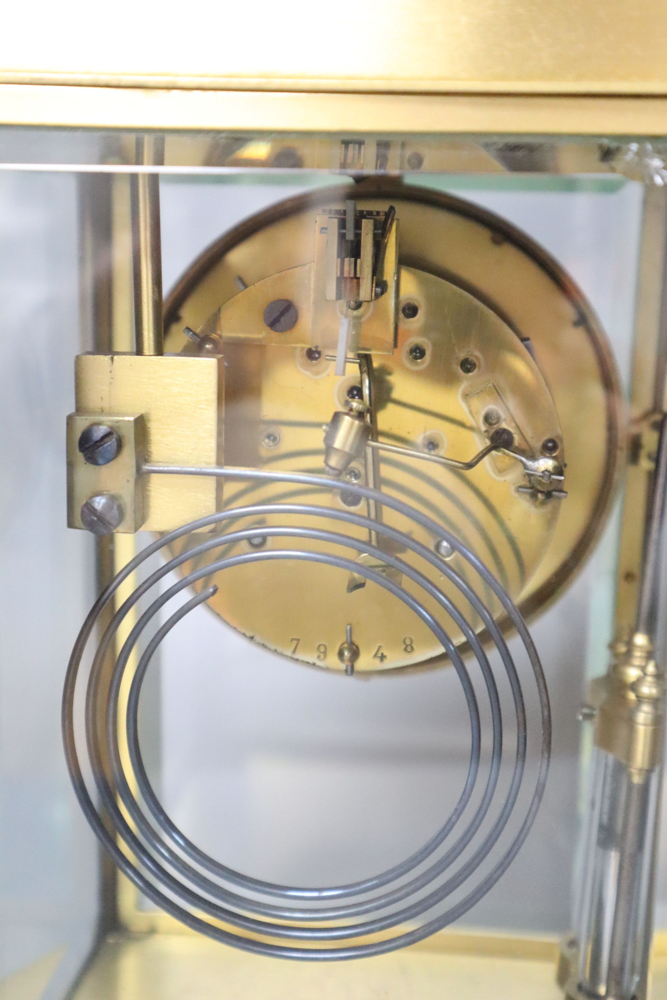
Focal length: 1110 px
depth reading for the square brass bracket at (167, 424): 19.6 centimetres
the surface at (56, 90) range from camera: 16.2 centimetres
estimated 3D distance, the square brass bracket at (167, 424) to the surface at (56, 90): 5.8 centimetres
measured depth of the surface at (259, 121): 16.2 centimetres
the surface at (395, 844) observed depth: 23.6 centimetres
est. distance the surface at (395, 844) to the surface at (223, 67): 15.7 centimetres
